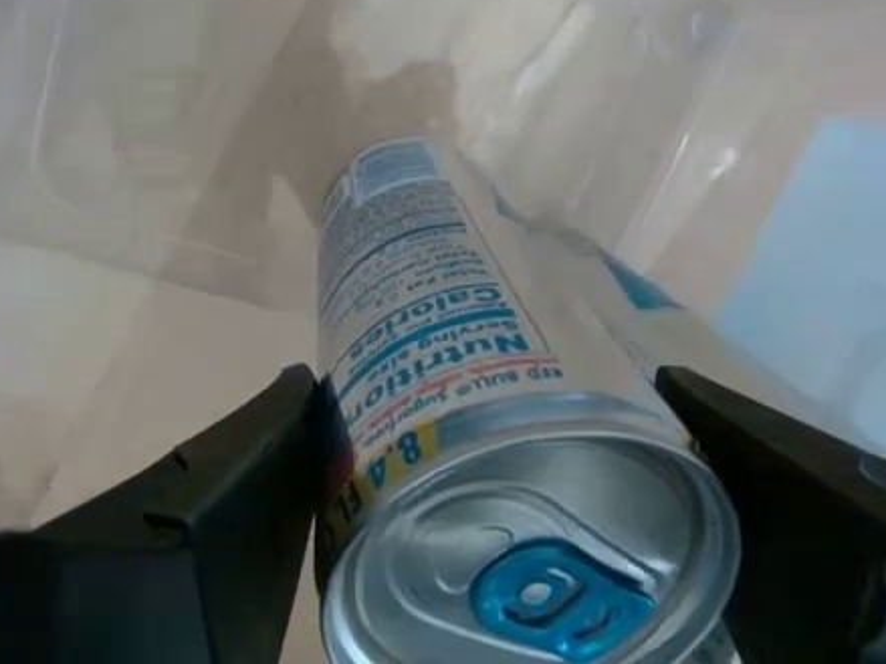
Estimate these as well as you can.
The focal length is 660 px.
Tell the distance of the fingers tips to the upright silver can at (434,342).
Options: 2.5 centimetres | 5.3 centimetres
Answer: 2.5 centimetres
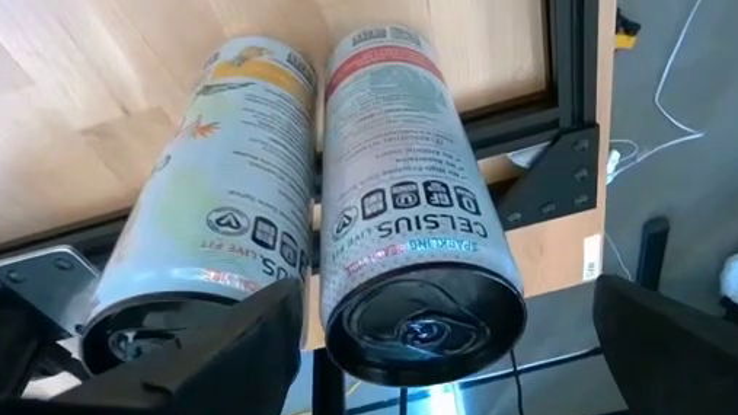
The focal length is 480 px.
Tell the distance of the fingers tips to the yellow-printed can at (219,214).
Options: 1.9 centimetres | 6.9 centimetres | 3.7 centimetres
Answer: 6.9 centimetres
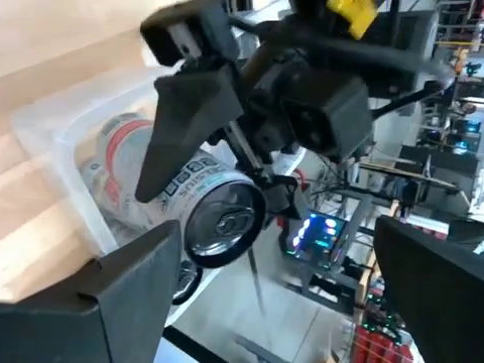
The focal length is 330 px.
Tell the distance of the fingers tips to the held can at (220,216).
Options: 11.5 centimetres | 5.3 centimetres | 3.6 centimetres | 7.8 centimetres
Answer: 7.8 centimetres
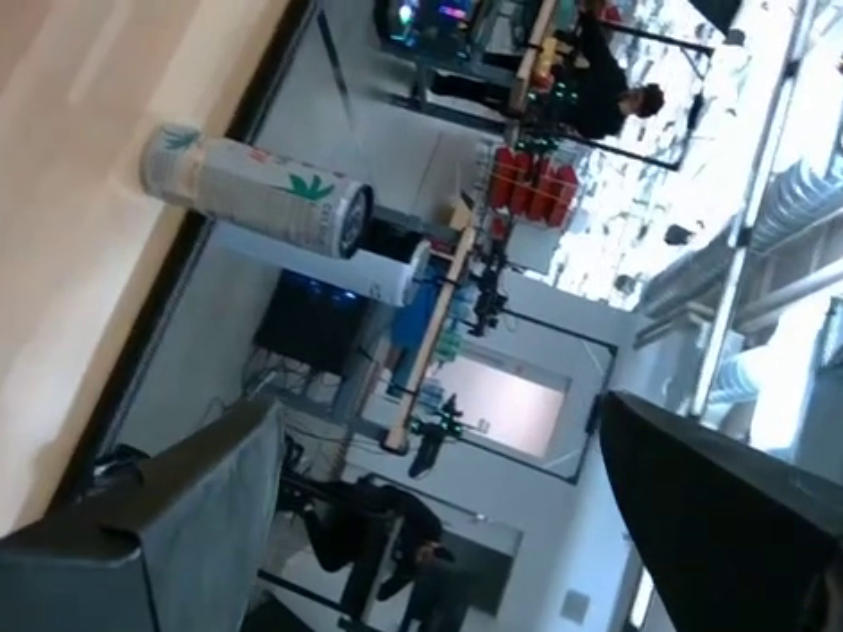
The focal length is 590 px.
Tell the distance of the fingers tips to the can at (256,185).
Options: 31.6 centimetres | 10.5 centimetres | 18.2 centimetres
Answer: 31.6 centimetres
